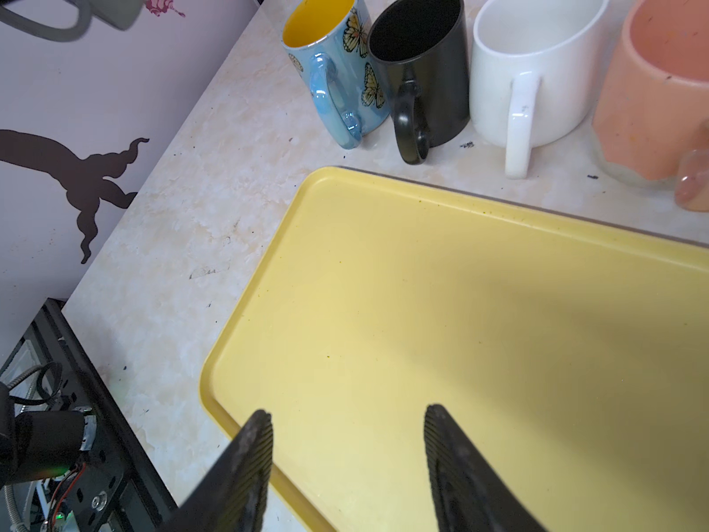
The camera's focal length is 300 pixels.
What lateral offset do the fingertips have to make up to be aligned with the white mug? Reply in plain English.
Lining my fingers up with the white mug takes a sideways move of 5 in right.

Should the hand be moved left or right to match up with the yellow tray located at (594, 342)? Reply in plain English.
With respect to the fingers, the yellow tray is located on the right.

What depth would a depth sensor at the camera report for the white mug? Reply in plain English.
Seen from the camera, the white mug lies at a depth of 8 in.

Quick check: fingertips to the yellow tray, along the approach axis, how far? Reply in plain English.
The yellow tray lies ahead of the gripper tips, along the gripper axis, by 3 in.

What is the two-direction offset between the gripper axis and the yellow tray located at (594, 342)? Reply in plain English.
To center the yellow tray located at (594, 342) on the tool axis, the gripper moves 6 in right and 2 in down.

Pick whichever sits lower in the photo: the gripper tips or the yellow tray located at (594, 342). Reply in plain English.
In the photo, the gripper tips appear lower than the yellow tray located at (594, 342).

